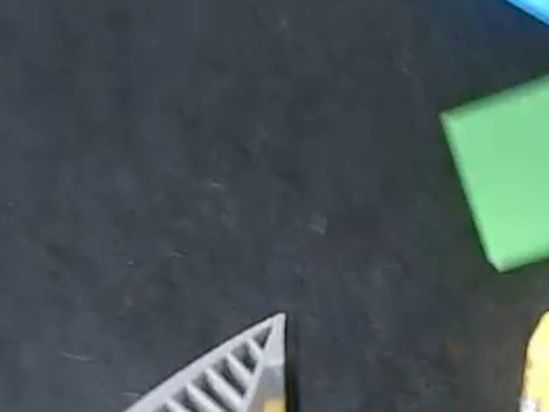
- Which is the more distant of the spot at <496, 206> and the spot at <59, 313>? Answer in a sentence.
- From the camera's viewpoint, the farther of the spot at <496, 206> and the spot at <59, 313> is the spot at <59, 313>.
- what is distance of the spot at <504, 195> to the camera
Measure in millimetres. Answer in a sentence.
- The image puts the spot at <504, 195> at a depth of 165 mm.
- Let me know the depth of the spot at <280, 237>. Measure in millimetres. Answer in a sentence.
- In this image, the depth of the spot at <280, 237> is roughly 187 mm.
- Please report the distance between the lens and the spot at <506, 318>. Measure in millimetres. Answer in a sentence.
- Judging by eye, the spot at <506, 318> is 176 mm from the camera.
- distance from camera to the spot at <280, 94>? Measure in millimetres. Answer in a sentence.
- From the viewpoint of this photo, the spot at <280, 94> is 184 mm away.
